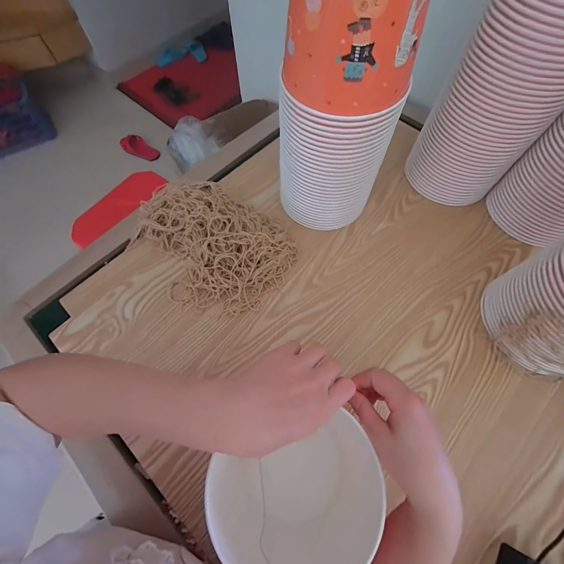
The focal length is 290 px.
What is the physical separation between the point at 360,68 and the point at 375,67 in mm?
15

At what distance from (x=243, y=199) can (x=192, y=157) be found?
436mm

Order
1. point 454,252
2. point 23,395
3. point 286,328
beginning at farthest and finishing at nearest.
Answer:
1. point 454,252
2. point 286,328
3. point 23,395

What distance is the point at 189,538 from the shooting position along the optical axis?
14.68 inches

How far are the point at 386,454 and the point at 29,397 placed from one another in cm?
31.1

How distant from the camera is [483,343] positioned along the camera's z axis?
1.472 feet

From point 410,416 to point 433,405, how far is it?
0.198 m

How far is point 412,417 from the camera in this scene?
0.256 m

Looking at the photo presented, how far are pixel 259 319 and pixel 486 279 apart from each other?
0.389 metres

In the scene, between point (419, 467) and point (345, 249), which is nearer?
point (419, 467)

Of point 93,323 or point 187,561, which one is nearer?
point 187,561

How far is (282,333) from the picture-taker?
0.464 metres

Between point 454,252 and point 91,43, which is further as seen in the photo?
point 91,43

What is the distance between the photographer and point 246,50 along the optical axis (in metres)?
0.975

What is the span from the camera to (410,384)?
429mm

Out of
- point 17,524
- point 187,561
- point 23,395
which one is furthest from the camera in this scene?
point 187,561

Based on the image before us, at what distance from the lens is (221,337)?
46.1cm

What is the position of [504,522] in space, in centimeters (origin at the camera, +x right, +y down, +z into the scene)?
(27.5, 29.6, 36.1)

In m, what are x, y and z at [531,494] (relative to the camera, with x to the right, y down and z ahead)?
(0.316, 0.269, 0.371)

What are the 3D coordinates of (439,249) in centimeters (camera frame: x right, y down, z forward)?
(28.0, -5.8, 52.1)

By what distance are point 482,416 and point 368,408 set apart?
0.240 m

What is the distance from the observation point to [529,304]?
39.0 centimetres

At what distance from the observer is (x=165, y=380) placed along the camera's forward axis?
27.4cm
